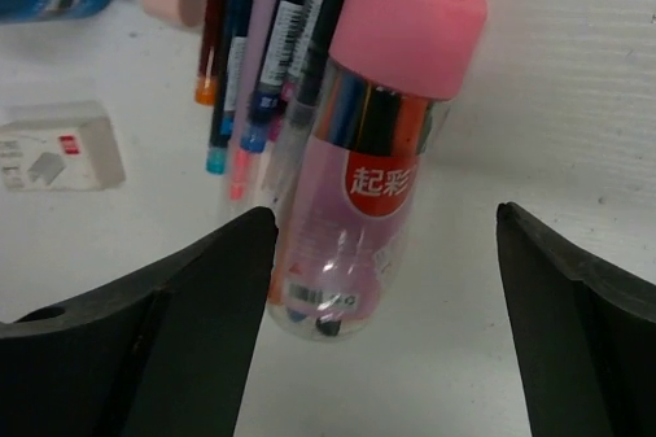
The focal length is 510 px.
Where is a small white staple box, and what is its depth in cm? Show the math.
Position in the image: (42, 154)
Edge pixels: (55, 120), (57, 190)
Apparent span = √((57 - 55)² + (190 - 120)²) = 70 px
Physical span ≈ 3.1 cm
Distance = focal length × physical span / apparent span = 510 × 3.1 / 70 = 22.6 cm
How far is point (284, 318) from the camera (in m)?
0.169
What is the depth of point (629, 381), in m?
0.062
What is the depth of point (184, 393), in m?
0.088
